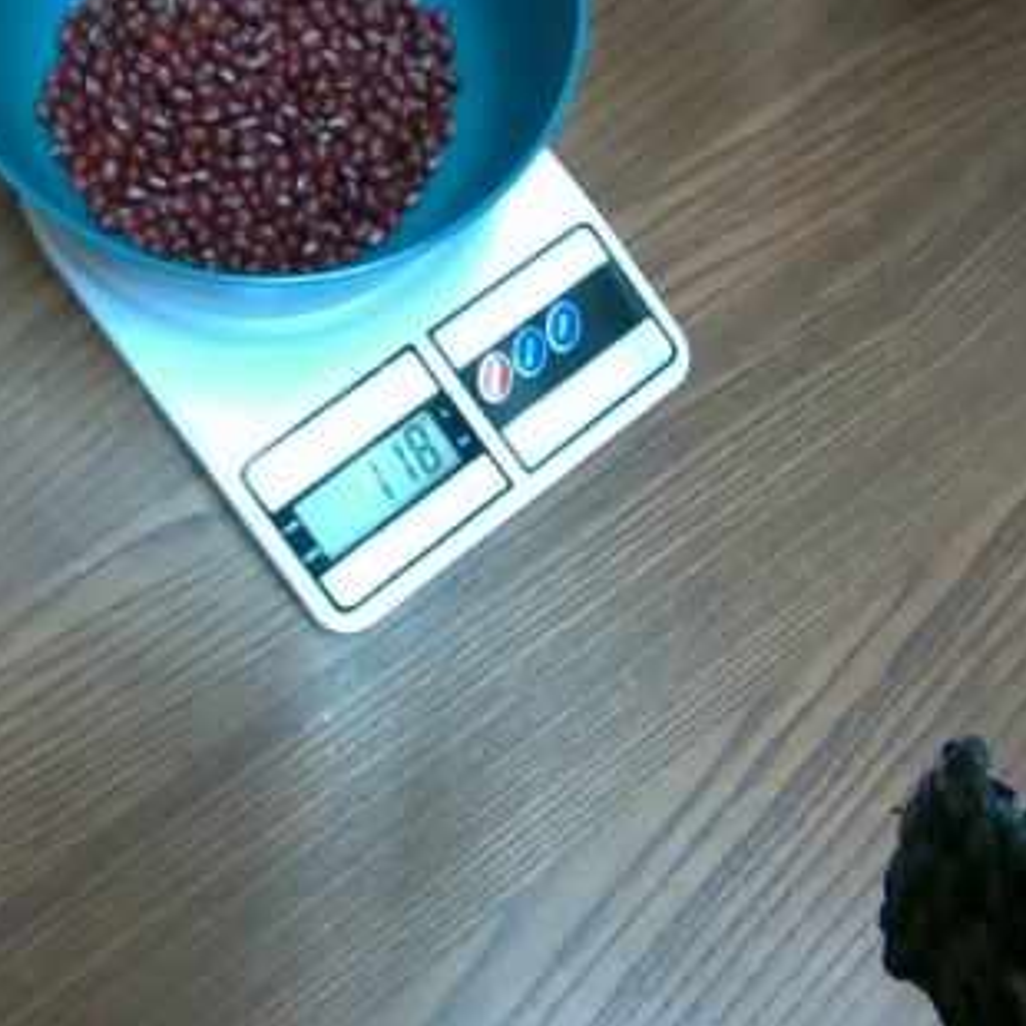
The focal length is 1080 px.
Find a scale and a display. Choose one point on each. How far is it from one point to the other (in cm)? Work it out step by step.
Scale: at (385, 402), depth ~ 33.4 cm
Display: at (408, 461), depth ~ 33.3 cm
Difference across the image ~ 2.0 cm
Depth difference = 33.4 - 33.3 = 0.1 cm
Distance = sqrt(difference across the image**2 + depth difference**2) = sqrt(2.0**2 + 0.1**2) = 2.0 cm
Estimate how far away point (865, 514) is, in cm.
37.0
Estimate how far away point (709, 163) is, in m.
0.388
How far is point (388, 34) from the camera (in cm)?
32.5
